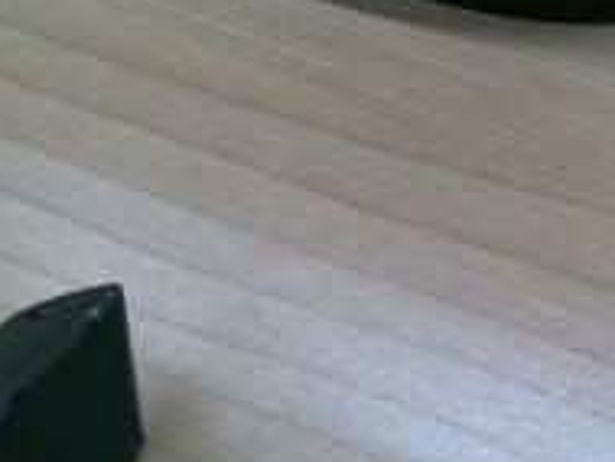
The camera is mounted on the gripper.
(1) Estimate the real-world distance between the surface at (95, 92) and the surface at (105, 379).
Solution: Approx. 2.7 inches
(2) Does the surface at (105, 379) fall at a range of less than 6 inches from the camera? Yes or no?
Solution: Yes
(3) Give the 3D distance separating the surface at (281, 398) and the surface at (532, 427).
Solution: Approx. 1.4 inches
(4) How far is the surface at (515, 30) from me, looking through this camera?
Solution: Approx. 5.0 inches
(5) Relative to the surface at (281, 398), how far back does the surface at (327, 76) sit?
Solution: Approx. 1.1 inches
